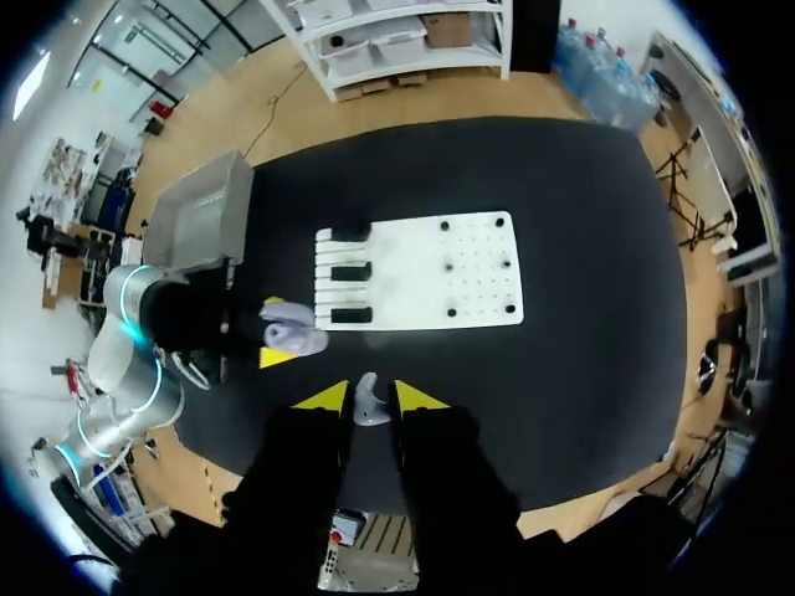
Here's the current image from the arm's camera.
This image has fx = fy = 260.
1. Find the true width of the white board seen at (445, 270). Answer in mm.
roughly 156 millimetres
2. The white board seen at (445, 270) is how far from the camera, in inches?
roughly 13.7 inches
